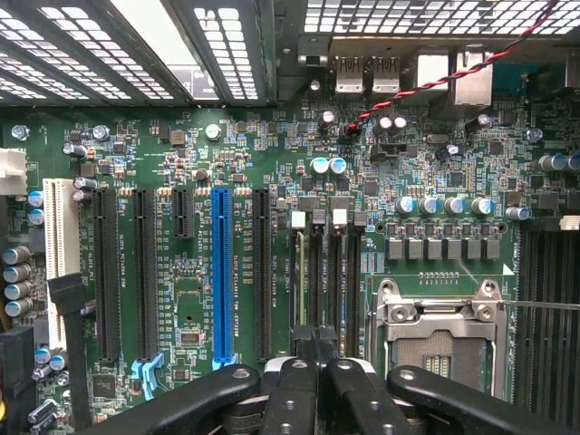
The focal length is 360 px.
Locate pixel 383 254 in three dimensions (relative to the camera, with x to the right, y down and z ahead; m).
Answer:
(0.051, 0.017, 0.193)

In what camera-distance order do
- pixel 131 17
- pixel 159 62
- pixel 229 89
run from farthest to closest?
pixel 229 89
pixel 159 62
pixel 131 17

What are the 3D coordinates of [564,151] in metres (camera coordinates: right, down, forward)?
(0.150, -0.038, 0.192)

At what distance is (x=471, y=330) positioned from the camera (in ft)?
0.622

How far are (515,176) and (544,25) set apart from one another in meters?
0.075

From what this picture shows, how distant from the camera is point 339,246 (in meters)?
0.190

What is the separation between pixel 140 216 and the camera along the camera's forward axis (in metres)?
0.181

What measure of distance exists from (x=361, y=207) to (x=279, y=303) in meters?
0.068

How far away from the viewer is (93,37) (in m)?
0.108

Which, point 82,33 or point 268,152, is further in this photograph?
point 268,152

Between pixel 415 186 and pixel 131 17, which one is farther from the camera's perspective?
pixel 415 186

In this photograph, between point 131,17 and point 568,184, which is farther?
point 568,184

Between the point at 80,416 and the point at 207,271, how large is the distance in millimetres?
103

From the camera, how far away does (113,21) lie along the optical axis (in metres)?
0.099

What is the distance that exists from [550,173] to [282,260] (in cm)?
15.4

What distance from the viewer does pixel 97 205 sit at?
0.591 feet

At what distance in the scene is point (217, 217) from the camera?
7.16 inches

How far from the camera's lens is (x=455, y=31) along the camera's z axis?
14.7 centimetres

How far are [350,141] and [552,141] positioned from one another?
111 millimetres

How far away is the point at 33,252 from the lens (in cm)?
18.8

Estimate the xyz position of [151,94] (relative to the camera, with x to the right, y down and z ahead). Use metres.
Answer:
(-0.064, -0.060, 0.166)

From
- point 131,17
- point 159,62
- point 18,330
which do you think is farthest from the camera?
point 18,330

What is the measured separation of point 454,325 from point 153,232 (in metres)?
0.167
